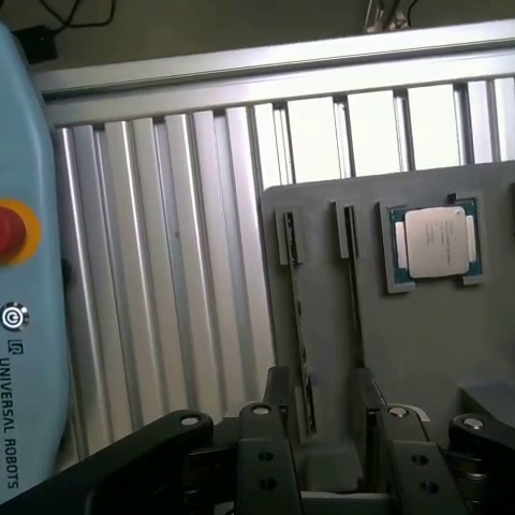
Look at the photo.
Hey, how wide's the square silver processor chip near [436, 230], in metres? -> About 0.038 m
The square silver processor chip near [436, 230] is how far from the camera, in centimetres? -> About 25.8 cm
